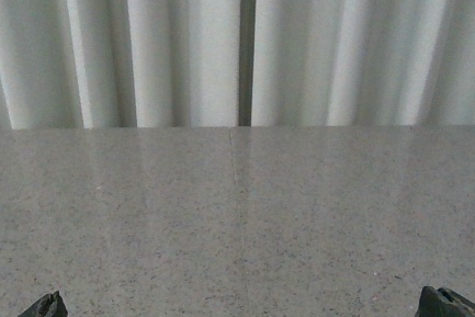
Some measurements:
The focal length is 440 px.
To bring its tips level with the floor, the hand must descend 16.8 cm.
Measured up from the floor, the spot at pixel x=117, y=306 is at 0.0 cm.
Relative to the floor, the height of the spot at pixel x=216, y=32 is 13.3 cm.
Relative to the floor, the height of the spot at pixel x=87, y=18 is 15.4 cm.
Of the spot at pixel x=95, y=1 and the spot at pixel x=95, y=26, the spot at pixel x=95, y=26 is lower.
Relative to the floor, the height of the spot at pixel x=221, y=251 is 0.0 cm.
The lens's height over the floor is 23.9 cm.
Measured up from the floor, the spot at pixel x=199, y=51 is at 10.5 cm.
